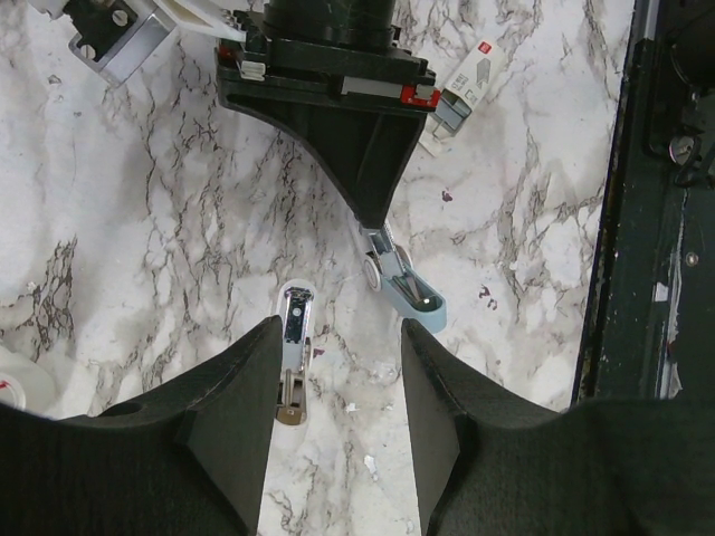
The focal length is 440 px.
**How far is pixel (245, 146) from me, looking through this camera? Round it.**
30 centimetres.

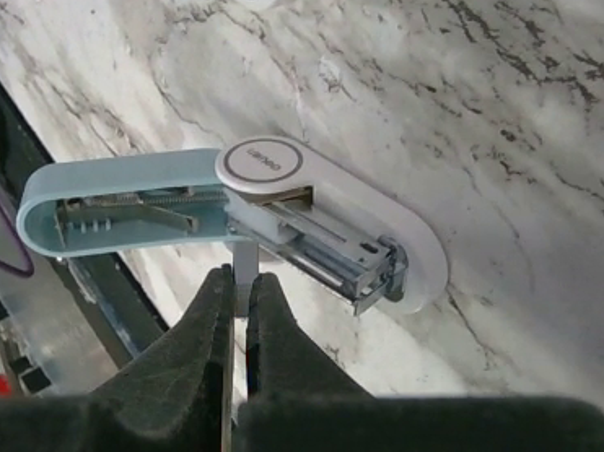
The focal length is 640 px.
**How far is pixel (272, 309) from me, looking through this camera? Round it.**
12 centimetres.

